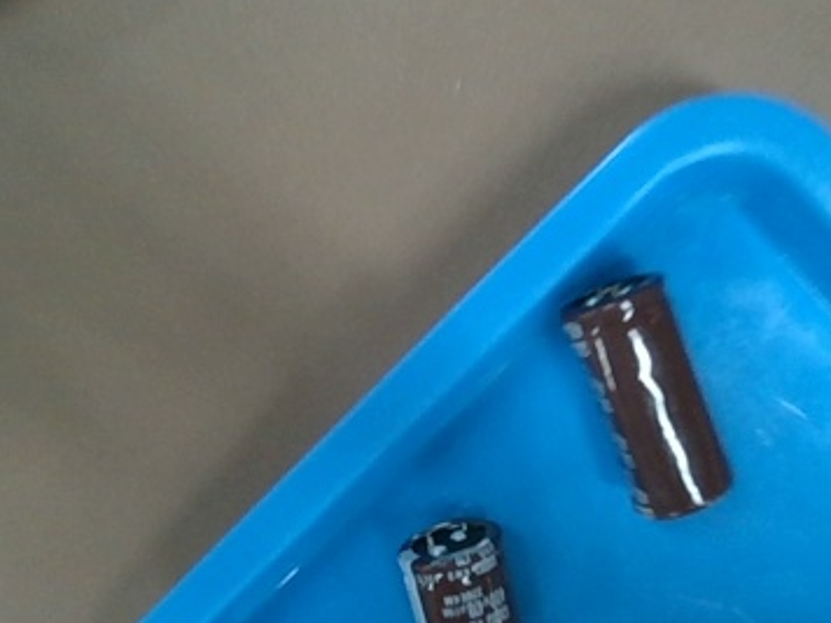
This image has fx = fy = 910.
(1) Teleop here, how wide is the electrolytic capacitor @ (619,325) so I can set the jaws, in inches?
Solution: Just about 0.9 inches.
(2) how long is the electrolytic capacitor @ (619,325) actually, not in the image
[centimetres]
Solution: close to 6.3 centimetres
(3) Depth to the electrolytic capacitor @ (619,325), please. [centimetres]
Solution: Looks like 22.6 centimetres.
